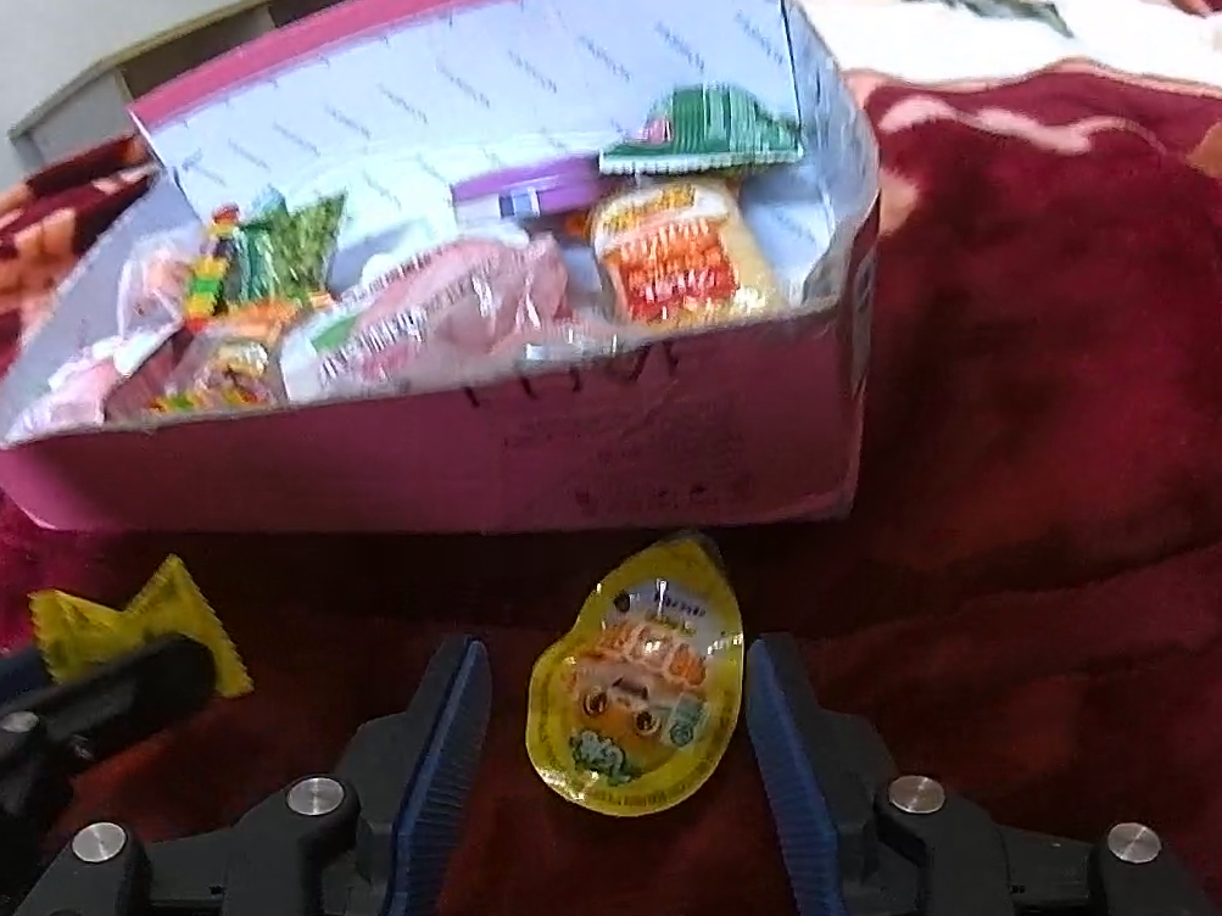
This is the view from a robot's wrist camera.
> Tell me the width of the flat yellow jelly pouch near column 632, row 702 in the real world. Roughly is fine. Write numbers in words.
forty-seven millimetres
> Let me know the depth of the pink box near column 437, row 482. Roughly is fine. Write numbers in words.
one hundred forty-nine millimetres
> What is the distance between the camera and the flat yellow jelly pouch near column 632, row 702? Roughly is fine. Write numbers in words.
one hundred twenty-one millimetres
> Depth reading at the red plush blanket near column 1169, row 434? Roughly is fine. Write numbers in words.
one hundred seventeen millimetres
